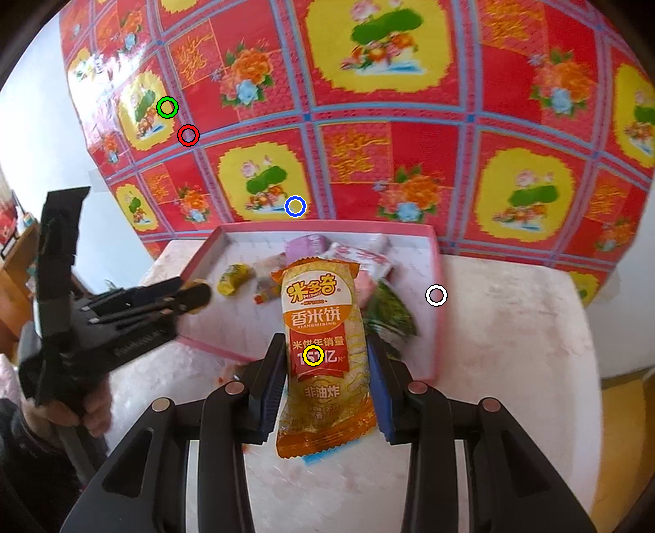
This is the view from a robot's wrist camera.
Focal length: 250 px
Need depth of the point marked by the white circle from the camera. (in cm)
Roughly 20.4 cm
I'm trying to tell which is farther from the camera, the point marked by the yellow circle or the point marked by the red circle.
The point marked by the red circle
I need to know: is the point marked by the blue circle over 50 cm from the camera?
Nope
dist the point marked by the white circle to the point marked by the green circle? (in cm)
Roughly 36.4 cm
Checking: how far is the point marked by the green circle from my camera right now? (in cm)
Roughly 20.7 cm
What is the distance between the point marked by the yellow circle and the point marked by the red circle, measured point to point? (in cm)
Roughly 29.2 cm
